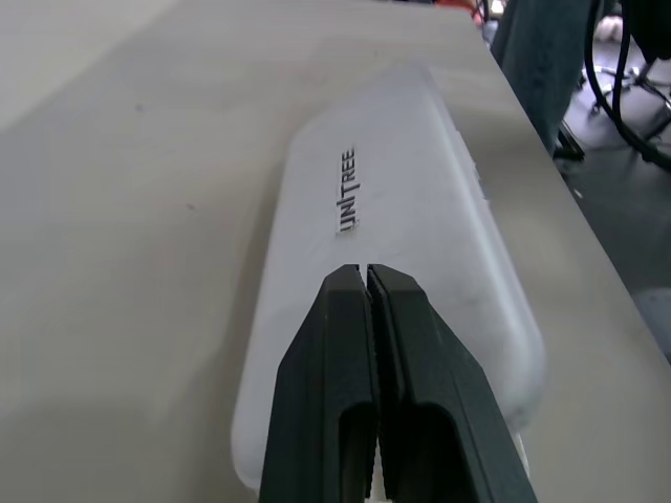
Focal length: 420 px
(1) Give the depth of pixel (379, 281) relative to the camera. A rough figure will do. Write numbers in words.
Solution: Nine centimetres.
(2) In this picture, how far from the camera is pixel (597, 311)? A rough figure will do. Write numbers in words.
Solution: Nineteen centimetres.
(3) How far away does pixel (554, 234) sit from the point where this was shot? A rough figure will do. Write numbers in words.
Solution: Twenty-three centimetres.
